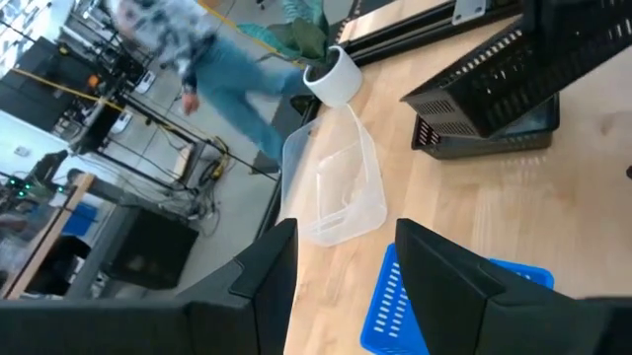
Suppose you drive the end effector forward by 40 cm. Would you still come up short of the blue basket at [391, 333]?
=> no
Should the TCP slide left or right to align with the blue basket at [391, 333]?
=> right
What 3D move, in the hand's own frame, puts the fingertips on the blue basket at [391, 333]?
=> right: 6.9 cm; down: 21.9 cm; forward: 17.2 cm
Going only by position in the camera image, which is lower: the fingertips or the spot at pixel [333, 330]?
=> the spot at pixel [333, 330]
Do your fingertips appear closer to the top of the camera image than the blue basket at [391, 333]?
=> yes
